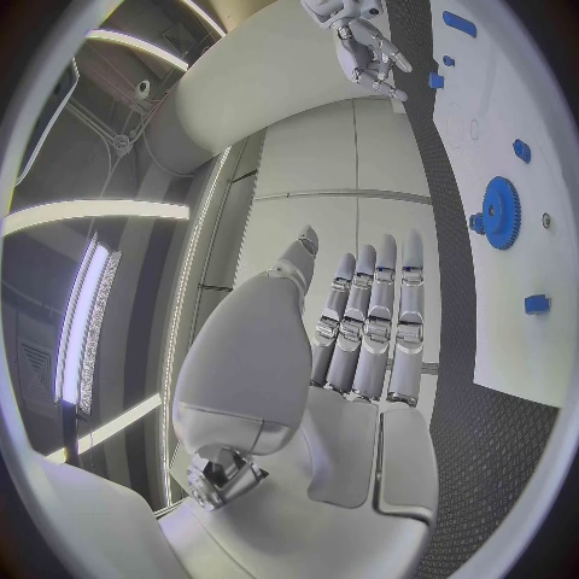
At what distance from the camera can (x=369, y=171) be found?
0.824m

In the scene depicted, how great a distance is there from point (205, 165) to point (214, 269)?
850 mm

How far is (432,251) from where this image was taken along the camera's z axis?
65.3cm

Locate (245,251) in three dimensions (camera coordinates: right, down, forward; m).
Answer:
(-0.322, -0.222, 1.089)

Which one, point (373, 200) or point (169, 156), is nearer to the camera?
point (373, 200)

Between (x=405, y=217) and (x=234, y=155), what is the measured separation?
1664 mm

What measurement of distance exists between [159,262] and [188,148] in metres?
0.893

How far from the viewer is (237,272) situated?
43.11 inches

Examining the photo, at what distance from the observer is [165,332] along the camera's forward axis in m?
1.099

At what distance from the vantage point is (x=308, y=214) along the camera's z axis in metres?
0.942

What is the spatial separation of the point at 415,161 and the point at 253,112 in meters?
1.187

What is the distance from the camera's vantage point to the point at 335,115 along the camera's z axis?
3.125 feet

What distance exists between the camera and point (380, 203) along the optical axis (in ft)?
2.581

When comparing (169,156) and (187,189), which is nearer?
(169,156)

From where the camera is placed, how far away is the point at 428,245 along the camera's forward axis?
26.13 inches

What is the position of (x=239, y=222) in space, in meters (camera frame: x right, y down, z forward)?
(-0.452, -0.475, 1.315)

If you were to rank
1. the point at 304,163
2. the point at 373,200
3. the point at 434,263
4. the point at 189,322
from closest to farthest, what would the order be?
the point at 434,263
the point at 373,200
the point at 304,163
the point at 189,322
